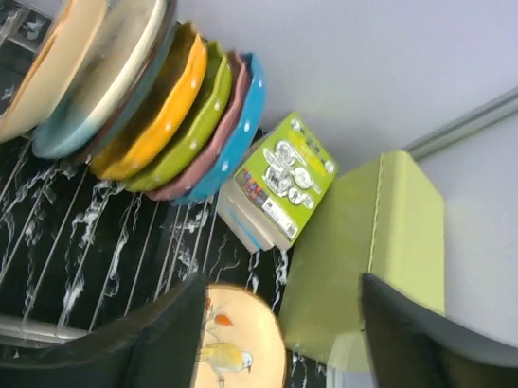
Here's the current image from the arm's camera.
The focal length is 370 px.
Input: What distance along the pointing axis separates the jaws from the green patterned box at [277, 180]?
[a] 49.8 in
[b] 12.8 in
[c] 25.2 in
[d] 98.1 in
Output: [b]
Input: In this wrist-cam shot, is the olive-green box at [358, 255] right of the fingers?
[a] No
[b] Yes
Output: [b]
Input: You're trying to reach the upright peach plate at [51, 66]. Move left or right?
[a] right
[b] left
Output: [b]
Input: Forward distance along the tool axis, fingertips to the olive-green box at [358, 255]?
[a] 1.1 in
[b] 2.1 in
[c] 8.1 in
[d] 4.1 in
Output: [c]
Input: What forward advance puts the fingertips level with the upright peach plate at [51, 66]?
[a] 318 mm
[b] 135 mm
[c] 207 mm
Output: [c]
